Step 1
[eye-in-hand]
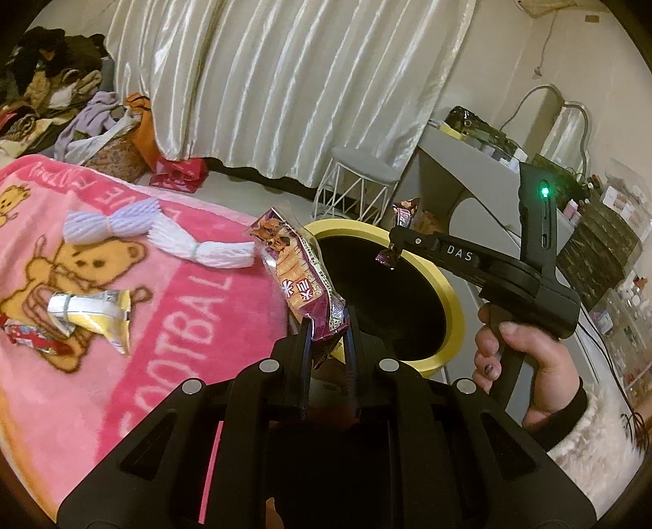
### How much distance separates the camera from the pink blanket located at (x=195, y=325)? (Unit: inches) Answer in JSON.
{"estimate_in": 8.4}

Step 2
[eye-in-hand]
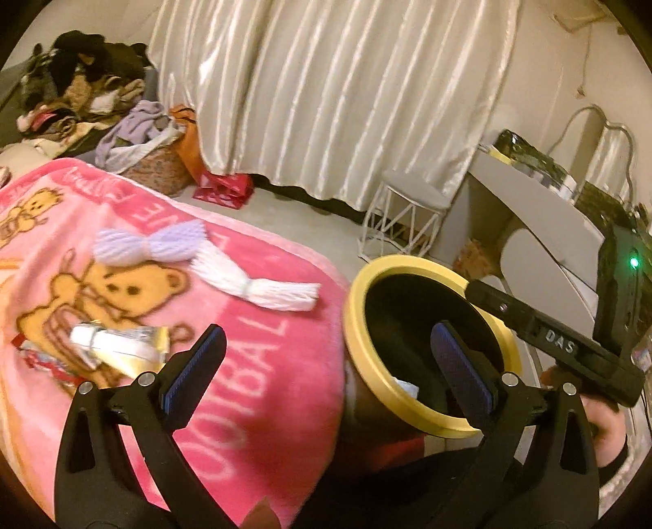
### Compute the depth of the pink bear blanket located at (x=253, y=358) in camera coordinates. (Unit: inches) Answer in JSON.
{"estimate_in": 8.2}

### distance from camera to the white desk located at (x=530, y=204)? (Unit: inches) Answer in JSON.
{"estimate_in": 23.1}

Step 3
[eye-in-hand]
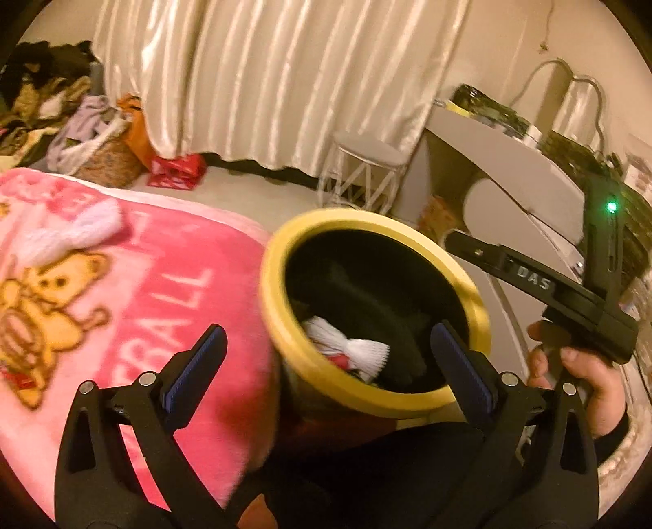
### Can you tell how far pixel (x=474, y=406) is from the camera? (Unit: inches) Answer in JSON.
{"estimate_in": 2.5}

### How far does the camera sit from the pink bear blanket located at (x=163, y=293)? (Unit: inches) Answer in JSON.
{"estimate_in": 7.7}

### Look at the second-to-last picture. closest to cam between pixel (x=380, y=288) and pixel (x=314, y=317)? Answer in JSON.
{"estimate": "pixel (x=314, y=317)"}

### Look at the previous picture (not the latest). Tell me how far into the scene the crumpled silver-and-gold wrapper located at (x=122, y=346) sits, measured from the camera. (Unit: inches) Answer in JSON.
{"estimate_in": 5.5}

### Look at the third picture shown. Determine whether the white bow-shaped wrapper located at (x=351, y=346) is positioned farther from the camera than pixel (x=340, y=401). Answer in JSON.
{"estimate": true}

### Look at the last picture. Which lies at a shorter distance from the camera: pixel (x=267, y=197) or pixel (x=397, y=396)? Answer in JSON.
{"estimate": "pixel (x=397, y=396)"}

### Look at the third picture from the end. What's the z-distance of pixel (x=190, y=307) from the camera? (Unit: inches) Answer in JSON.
{"estimate_in": 8.9}

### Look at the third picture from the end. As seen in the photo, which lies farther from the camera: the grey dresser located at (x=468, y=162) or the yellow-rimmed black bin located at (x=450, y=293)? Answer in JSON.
{"estimate": "grey dresser"}

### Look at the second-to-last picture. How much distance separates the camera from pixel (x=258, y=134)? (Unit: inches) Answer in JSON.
{"estimate_in": 49.2}

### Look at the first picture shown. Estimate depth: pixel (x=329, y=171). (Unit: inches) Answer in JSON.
{"estimate_in": 48.7}

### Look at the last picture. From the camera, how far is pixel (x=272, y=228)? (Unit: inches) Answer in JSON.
{"estimate_in": 44.6}

